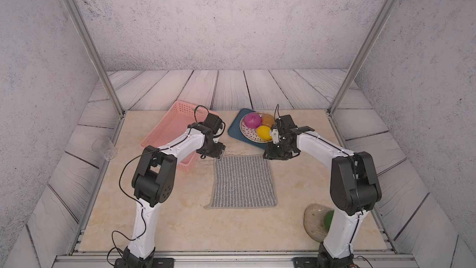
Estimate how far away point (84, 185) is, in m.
0.938
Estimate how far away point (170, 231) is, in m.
0.840
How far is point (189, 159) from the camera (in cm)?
93.6
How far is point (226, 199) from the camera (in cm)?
90.8
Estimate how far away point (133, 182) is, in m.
0.578
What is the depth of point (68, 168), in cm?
83.1
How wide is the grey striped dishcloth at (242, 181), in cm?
26.1
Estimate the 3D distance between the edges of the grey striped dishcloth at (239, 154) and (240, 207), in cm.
23.8
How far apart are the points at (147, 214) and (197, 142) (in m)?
0.247
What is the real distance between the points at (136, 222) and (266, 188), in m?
0.538
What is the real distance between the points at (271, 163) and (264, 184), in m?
0.119
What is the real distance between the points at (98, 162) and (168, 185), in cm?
65.4
